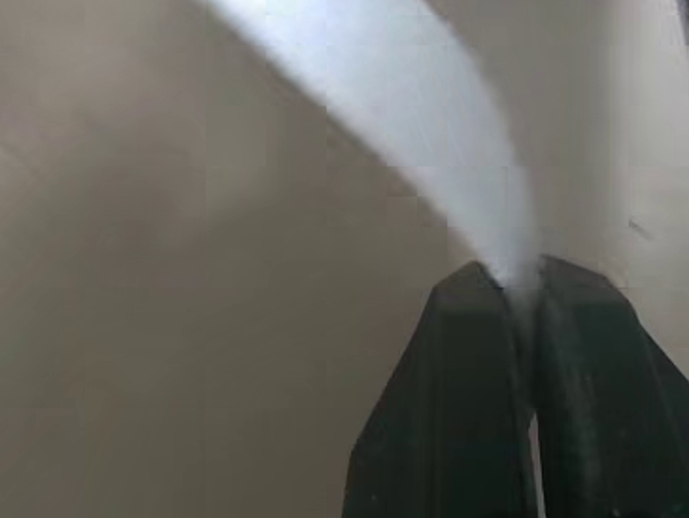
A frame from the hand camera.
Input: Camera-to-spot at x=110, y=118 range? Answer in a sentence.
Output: The distance from the camera to the spot at x=110, y=118 is 4.5 in.
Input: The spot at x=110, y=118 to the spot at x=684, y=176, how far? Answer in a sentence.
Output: The spot at x=110, y=118 and the spot at x=684, y=176 are 4.5 in apart.
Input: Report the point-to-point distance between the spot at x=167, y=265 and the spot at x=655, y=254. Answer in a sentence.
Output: In the real scene, the spot at x=167, y=265 and the spot at x=655, y=254 are separated by 3.4 in, point to point.
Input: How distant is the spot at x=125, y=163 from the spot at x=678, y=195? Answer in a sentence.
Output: The direct distance between the spot at x=678, y=195 and the spot at x=125, y=163 works out to 4.2 in.
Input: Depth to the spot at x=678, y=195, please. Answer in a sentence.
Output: Along the camera's viewing axis, the spot at x=678, y=195 is 5.8 in out.
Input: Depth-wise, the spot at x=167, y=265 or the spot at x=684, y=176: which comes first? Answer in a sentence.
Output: Of the spot at x=167, y=265 and the spot at x=684, y=176, the one in front from the camera's view is the spot at x=167, y=265.
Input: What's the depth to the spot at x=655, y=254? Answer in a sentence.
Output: Looking through the camera, the spot at x=655, y=254 is about 5.3 in away.
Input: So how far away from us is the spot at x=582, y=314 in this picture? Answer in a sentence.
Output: From the viewpoint of this photo, the spot at x=582, y=314 is 3.0 in away.
